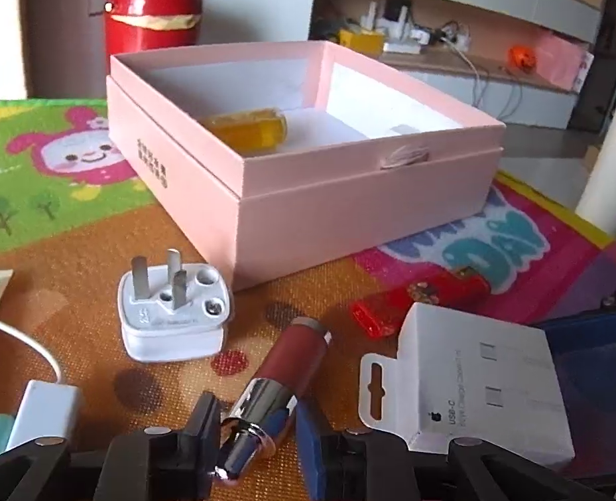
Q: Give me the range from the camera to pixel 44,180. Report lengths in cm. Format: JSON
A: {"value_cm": 29.4}
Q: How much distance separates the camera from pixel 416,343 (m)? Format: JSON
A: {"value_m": 0.191}
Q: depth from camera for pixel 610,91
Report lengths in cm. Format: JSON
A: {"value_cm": 266.2}
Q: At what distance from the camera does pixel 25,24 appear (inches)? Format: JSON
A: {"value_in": 38.1}
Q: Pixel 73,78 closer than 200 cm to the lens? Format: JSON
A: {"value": true}
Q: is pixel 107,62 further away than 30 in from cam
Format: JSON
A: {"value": true}
